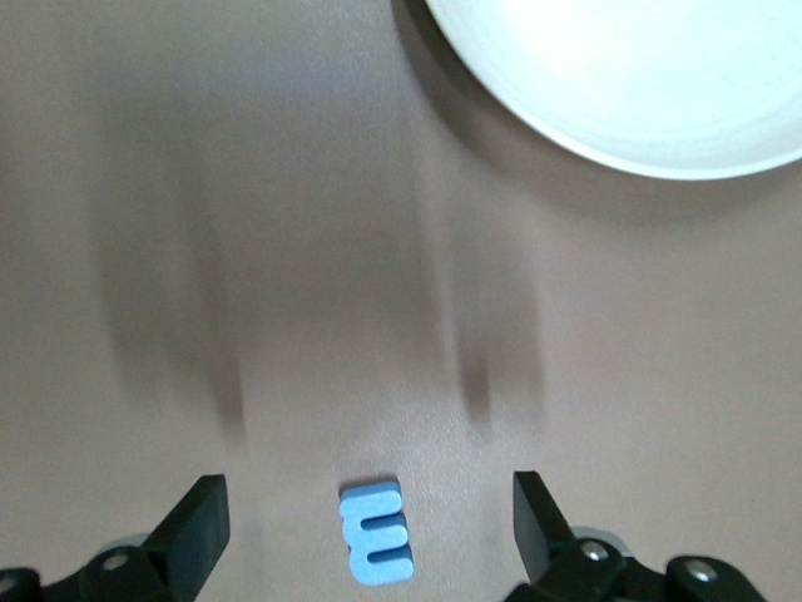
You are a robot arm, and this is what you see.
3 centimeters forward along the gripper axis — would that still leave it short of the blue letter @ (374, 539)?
Nope

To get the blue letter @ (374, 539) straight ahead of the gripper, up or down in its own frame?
Down

